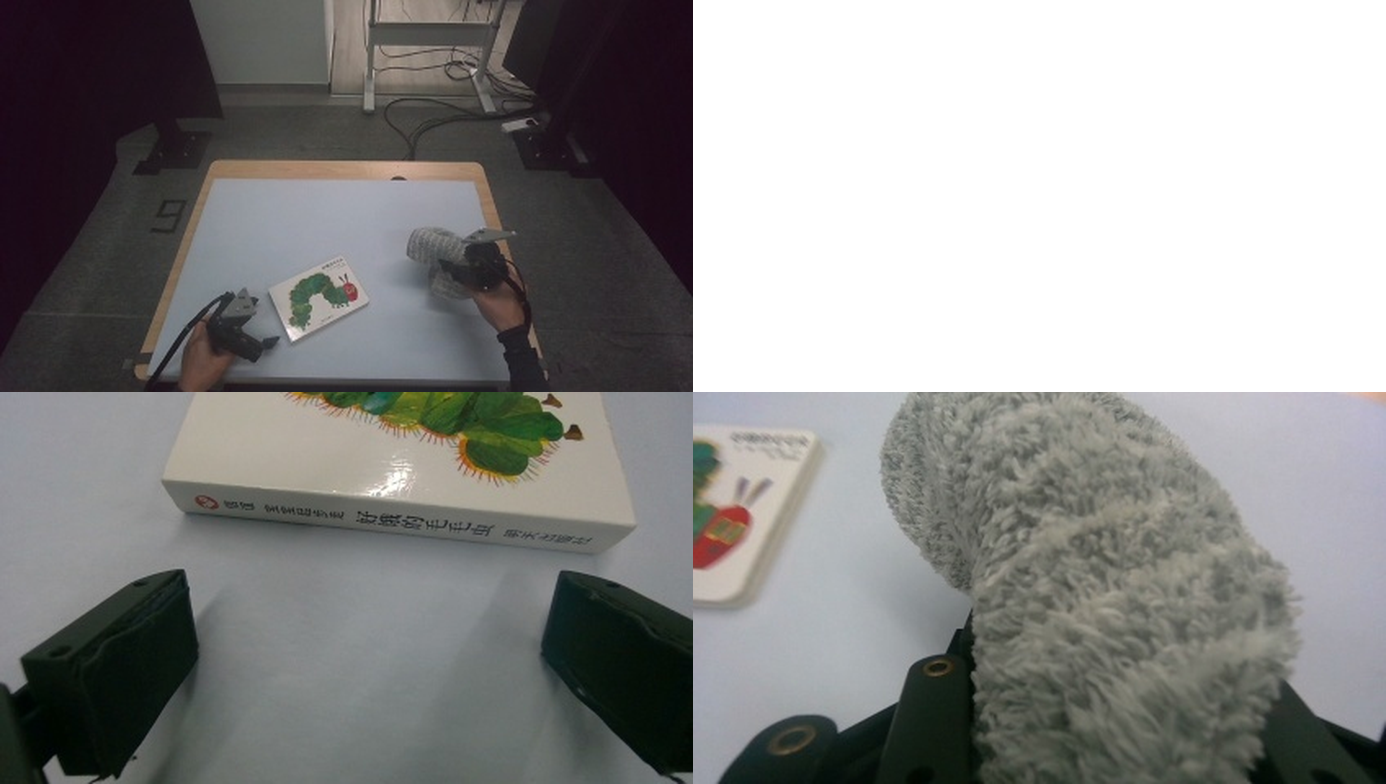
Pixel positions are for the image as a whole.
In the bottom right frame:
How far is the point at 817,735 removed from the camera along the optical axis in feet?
0.21

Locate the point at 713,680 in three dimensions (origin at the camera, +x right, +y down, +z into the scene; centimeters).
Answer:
(-16.3, 4.6, 17.7)

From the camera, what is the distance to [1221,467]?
0.23 metres

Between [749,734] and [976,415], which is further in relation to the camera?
[749,734]

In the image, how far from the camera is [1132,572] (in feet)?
0.21

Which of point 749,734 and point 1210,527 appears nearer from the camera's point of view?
point 1210,527

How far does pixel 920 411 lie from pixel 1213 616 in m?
0.09

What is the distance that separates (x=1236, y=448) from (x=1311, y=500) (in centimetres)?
5.8

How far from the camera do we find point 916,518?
11.3cm

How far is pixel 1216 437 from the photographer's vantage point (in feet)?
0.81

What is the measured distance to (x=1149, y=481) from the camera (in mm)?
70

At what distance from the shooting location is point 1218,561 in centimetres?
6.3

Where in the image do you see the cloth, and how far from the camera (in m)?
(1102,596), 0.062 m

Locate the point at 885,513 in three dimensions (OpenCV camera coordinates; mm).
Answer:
(-95, -47, 221)

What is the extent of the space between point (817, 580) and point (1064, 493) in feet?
0.61

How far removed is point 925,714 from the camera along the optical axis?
6.6 cm

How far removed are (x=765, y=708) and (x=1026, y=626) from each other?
17.4 centimetres

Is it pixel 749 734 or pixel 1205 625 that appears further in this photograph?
pixel 749 734
